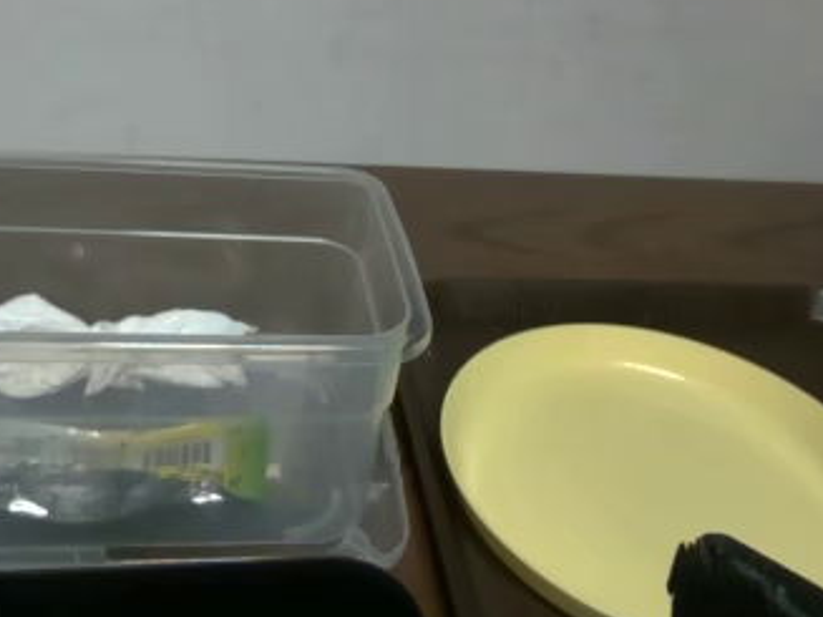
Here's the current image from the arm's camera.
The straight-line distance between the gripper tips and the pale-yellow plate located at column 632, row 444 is 30.0 centimetres.
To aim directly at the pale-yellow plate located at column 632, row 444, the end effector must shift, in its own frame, down.
